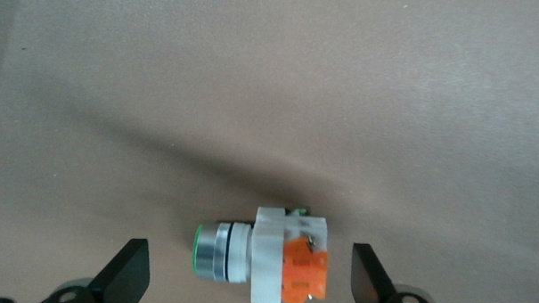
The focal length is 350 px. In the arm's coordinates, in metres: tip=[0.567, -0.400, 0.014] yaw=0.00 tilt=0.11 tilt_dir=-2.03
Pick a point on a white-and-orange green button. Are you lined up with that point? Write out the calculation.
White-and-orange green button: pixel (261, 255)
Where the gripper would land: (251, 262)
Offset right in the picture ≈ 0.005 m
Offset up in the picture ≈ 0.010 m
Picture right, in the arm's axes = (cos(yaw), sin(yaw)) = (cos(0.00), sin(0.00)) = (1.000, 0.000)
Picture up, in the arm's axes = (-sin(yaw), cos(yaw)) = (0.000, 1.000)
Move = offset right × picture right + offset up × picture up = 0.005 × (1.000, 0.000) + 0.010 × (0.000, 1.000) = (0.005, 0.010) m
New position = tip + move = (0.567, -0.400) + (0.005, 0.010) = (0.572, -0.390) m
Length of the move = √(0.005² + 0.010²) = 0.011 m
Lined up (within 0.02 m)? 0.011 < 0.02, so yes
